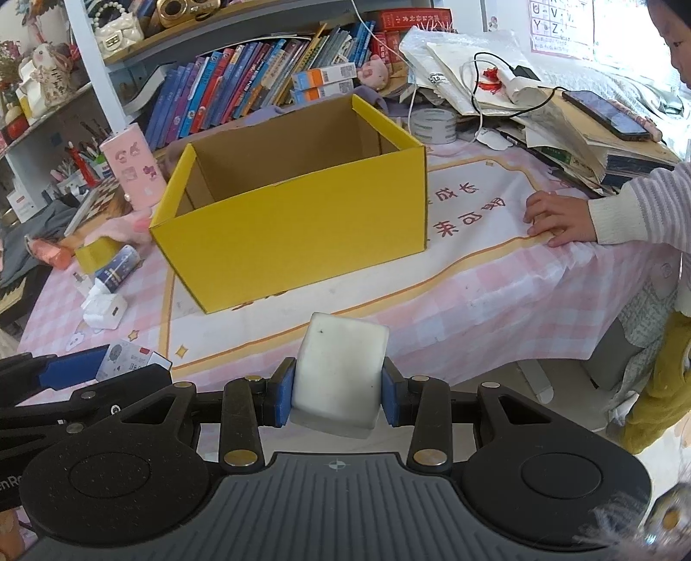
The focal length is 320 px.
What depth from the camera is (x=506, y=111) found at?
448 millimetres

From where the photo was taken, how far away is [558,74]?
0.766 meters

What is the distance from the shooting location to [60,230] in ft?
1.711

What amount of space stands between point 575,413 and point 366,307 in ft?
3.217

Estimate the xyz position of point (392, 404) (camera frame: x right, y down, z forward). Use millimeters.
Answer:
(19, 39, 102)

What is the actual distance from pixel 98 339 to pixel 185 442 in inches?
14.56

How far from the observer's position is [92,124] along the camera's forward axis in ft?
2.231

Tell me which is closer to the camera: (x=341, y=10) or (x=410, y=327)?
(x=410, y=327)

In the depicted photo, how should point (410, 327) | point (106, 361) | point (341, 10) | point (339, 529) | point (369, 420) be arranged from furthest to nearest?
point (341, 10), point (410, 327), point (106, 361), point (369, 420), point (339, 529)

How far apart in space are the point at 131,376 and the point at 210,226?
0.161 meters

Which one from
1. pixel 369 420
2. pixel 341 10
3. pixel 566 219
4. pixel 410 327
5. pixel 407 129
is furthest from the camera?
pixel 341 10

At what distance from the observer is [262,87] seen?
66.5cm

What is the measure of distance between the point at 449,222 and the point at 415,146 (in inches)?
5.32

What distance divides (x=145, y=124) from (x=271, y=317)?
0.699 m

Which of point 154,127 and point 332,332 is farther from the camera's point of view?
point 154,127

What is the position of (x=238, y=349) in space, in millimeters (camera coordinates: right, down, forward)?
(-87, 57, 282)

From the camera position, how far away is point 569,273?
11.00 inches

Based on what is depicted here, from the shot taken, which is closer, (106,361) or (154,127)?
(106,361)

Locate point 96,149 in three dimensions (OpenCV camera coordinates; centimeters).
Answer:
(-70.4, -40.7, 69.9)

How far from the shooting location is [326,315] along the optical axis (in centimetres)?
14.5

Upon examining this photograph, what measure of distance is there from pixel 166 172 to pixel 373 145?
448mm

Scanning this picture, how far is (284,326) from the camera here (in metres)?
0.291

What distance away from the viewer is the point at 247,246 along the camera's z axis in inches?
10.58
